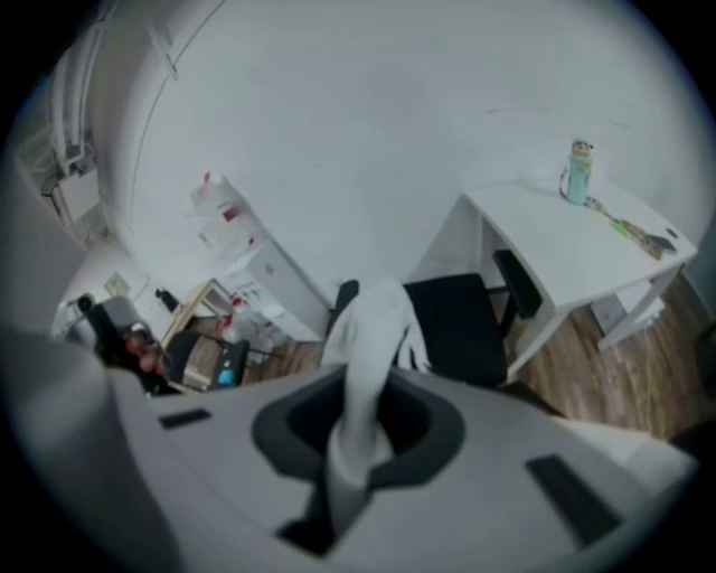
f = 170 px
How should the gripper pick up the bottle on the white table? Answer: Grasp it around the middle of its body with a gentle, even grip and keep it upright while lifting.
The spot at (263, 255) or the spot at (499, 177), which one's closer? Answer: spot at (499, 177)
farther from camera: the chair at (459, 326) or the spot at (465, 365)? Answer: chair at (459, 326)
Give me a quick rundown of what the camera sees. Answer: It's a fisheye view of a room with pale walls and a wood-look floor. A white table with a bottle and a few small items stands on the right, with a black seat near the middle. The left side is more cluttered, with a white box, plastic-wrapped items and some dark objects.
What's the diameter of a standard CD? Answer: A standard CD is 120 mm in diameter.
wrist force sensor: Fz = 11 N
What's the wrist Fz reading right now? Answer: The wrist force sensor reads 11 N on Fz.
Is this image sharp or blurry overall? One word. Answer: Blurry
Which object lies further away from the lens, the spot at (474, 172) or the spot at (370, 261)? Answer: spot at (370, 261)
